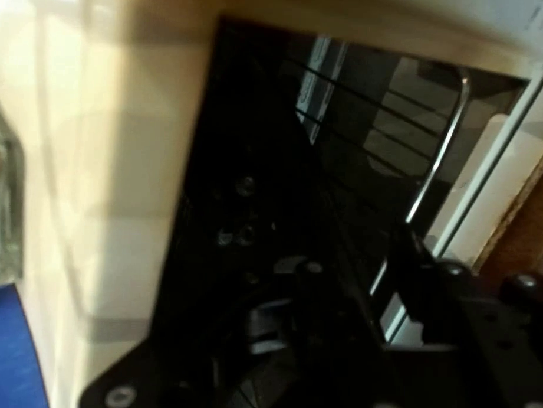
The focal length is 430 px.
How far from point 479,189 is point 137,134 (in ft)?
0.557

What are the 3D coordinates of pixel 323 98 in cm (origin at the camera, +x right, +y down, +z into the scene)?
(3.0, -6.0, 24.6)

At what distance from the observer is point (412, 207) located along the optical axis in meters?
0.216

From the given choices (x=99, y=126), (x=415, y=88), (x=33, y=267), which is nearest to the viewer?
(x=99, y=126)

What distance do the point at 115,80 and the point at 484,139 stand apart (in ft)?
0.557

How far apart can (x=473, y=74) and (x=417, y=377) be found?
14.9 cm

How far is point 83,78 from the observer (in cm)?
6.6

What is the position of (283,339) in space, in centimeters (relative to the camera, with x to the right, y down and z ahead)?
(0.3, 3.8, 12.2)

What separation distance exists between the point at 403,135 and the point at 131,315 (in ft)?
0.581

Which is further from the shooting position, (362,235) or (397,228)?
(362,235)

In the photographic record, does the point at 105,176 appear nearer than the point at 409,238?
Yes

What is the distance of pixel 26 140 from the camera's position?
93 mm

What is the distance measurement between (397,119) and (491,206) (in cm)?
6.6

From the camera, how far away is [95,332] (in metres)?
0.086

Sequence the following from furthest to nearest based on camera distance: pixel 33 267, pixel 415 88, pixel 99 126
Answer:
1. pixel 415 88
2. pixel 33 267
3. pixel 99 126

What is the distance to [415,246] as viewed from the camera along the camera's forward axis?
5.66 inches

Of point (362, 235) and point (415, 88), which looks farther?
point (362, 235)

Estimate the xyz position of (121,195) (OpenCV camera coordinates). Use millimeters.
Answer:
(-25, -1, 71)

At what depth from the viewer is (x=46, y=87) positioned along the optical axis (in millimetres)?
79

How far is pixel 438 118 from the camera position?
21.0cm

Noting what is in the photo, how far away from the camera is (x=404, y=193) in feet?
0.745

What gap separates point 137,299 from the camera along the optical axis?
0.087 metres
